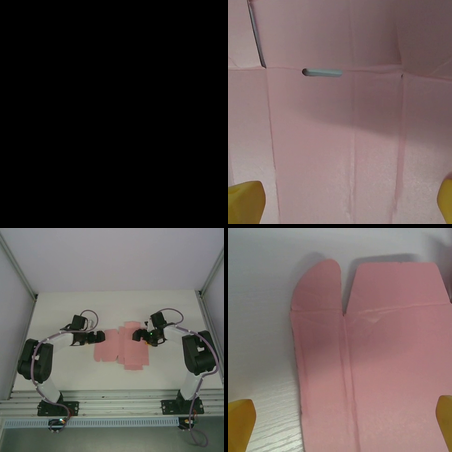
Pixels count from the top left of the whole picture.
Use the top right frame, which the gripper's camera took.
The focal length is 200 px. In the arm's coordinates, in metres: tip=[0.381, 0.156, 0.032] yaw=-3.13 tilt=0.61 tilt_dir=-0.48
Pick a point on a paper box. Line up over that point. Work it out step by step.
Paper box: pixel (356, 135)
Going straight down, the gripper lands at: (371, 174)
Gap right in the image ~ -0.009 m
Gap up in the image ~ 0.021 m
Image right, in the arm's axes = (cos(yaw), sin(yaw)) = (cos(-3.13), sin(-3.13)) = (-1.000, -0.012)
Image up, in the arm's axes = (-sin(yaw), cos(yaw)) = (0.012, -1.000)
Move = gap right * image right + gap up * image up = -0.009 * (-1.000, -0.012) + 0.021 * (0.012, -1.000) = (0.009, -0.021) m
Goal = tip + move = (0.381, 0.156) + (0.009, -0.021) = (0.390, 0.135) m
Length of the move = sqrt(0.009**2 + (-0.021)**2) = 0.023 m
Lined up before moving (within 0.02 m)? 0.023 >= 0.02, so no
